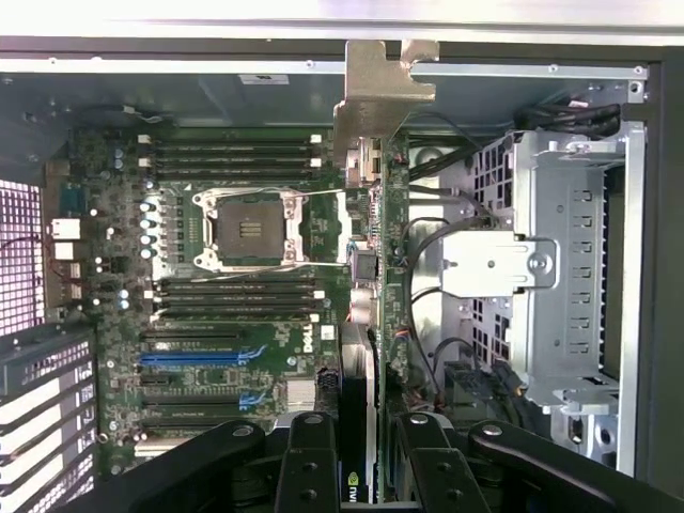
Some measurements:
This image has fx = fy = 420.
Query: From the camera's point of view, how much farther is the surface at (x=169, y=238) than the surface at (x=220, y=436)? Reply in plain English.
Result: Around 11.0 inches deeper.
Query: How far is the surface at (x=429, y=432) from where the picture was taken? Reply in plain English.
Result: I'd say 4.0 inches.
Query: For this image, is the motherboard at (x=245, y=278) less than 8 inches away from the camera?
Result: No.
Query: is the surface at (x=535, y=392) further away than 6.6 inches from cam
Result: Yes.
